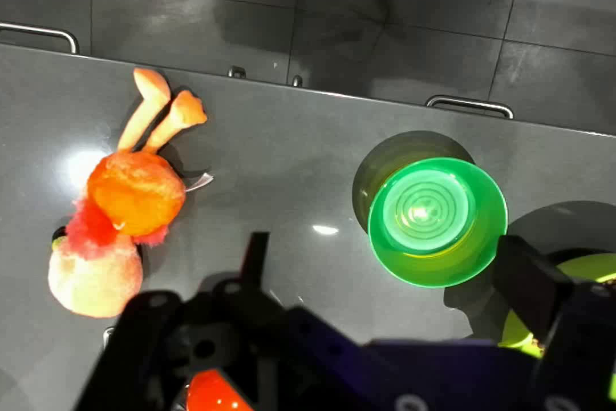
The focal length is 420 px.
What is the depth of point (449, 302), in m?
0.44
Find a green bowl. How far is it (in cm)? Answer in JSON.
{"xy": [437, 214], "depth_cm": 41.1}
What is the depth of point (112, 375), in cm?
8.2
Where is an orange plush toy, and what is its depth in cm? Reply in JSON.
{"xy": [131, 203], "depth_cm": 35.2}
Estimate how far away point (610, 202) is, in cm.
40.4
